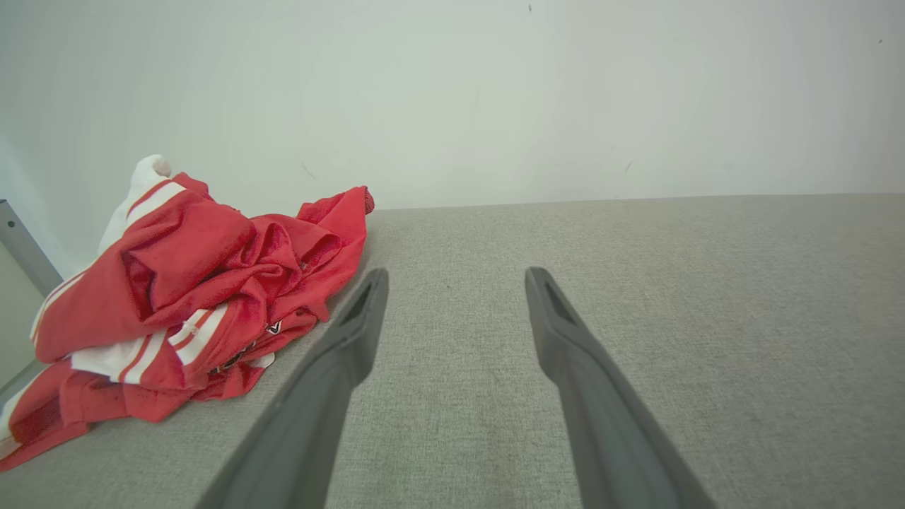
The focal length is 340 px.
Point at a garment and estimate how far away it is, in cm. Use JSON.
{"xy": [208, 283], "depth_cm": 21.4}
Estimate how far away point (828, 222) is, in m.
0.331
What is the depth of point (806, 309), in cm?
22.6
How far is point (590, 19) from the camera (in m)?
0.469
